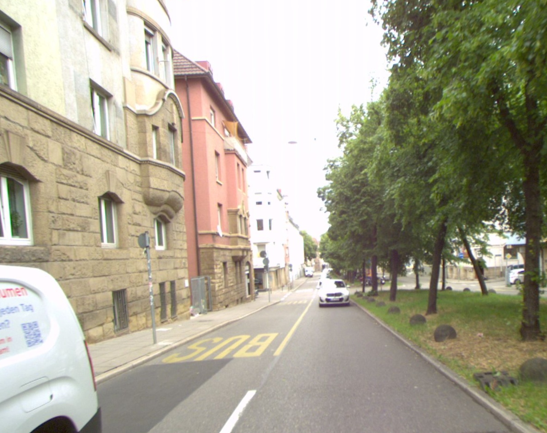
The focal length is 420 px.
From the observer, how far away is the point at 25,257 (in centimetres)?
982

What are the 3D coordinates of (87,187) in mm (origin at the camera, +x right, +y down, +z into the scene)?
(-5001, -691, 12729)

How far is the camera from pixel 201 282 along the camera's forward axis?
22.8 m

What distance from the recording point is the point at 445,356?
7437mm

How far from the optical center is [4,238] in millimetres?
9824

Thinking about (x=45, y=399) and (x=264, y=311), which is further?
(x=264, y=311)

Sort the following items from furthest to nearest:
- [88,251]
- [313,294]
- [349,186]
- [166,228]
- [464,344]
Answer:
[313,294] > [349,186] > [166,228] > [88,251] > [464,344]

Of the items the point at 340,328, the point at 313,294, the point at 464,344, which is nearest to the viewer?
the point at 464,344

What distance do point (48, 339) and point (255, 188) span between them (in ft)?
167

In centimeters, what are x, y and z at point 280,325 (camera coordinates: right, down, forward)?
(36, 416, 1577)

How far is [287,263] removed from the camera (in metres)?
67.9

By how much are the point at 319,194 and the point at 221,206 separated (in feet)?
25.3

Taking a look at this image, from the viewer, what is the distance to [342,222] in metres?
20.0

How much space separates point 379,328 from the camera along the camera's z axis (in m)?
13.3

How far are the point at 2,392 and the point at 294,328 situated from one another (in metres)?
12.6

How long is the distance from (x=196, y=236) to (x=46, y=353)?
74.3 ft

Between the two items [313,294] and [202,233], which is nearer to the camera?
[202,233]

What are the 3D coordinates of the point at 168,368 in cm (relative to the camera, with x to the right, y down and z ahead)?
(-218, 325, 900)

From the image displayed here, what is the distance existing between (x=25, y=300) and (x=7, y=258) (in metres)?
7.22

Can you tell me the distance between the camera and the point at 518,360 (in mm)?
6218

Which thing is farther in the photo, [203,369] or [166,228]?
[166,228]

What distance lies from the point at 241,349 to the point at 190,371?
2.57m

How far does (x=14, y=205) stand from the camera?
34.6ft
